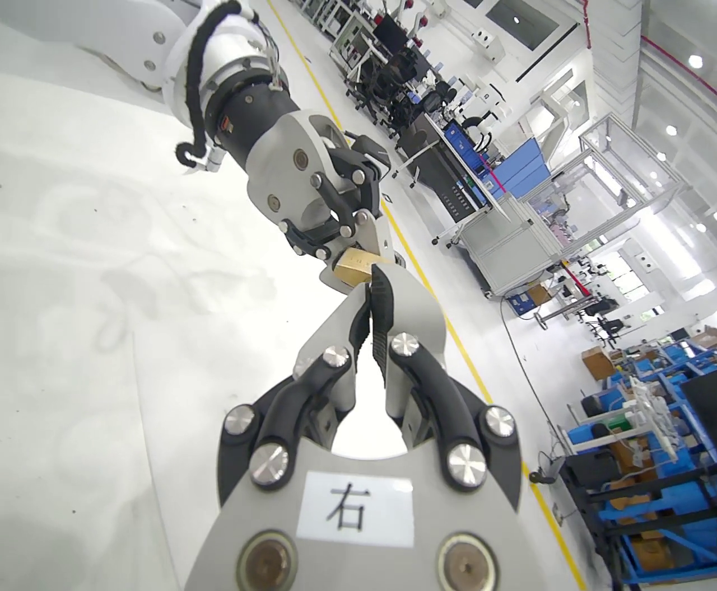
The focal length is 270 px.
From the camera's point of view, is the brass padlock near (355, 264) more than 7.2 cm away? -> Yes.
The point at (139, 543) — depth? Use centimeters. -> The point at (139, 543) sits about 17.2 cm away.
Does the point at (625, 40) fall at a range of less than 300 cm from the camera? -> No.
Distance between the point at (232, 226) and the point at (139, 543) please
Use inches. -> 13.9 in or so.
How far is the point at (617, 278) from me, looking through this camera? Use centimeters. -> Somewhere near 511.9 cm.
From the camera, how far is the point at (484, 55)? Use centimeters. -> Looks like 520.8 cm.
